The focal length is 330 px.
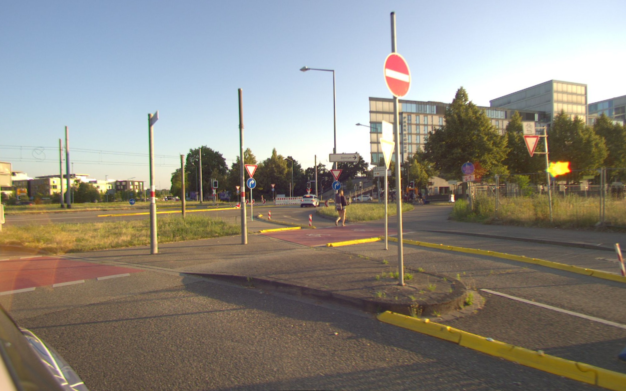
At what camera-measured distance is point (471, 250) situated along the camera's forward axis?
7.86 metres

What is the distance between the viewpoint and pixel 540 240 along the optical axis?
31.2 ft

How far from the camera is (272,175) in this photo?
3053 inches

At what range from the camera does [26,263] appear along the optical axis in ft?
25.4

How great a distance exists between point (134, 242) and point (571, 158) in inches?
2424

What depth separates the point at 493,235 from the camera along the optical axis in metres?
10.6

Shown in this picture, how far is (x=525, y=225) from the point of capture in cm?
1239

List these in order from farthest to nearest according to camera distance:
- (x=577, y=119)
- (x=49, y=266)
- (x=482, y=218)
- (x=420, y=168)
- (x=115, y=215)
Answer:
(x=420, y=168), (x=577, y=119), (x=115, y=215), (x=482, y=218), (x=49, y=266)

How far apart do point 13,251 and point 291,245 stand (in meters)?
8.14

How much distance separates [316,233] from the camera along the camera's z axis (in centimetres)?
1239

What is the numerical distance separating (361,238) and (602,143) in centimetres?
5509

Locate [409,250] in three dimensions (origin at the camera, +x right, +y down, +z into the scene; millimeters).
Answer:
(2430, 1350, 8279)

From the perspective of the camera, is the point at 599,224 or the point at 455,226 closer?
the point at 599,224

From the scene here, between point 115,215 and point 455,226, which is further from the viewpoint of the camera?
point 115,215

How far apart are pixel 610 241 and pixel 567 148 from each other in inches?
2024

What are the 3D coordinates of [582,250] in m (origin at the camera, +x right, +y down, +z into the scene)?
(6.56, 1.30, 8.03)

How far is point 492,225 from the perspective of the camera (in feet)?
43.0

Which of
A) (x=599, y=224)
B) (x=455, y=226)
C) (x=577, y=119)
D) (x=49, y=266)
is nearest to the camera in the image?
(x=49, y=266)

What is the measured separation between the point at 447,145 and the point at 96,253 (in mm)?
40976

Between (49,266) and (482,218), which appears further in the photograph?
(482,218)

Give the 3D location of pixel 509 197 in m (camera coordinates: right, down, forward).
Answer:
(9.91, 0.11, 16.57)

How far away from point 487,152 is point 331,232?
112ft

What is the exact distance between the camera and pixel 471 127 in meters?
40.4
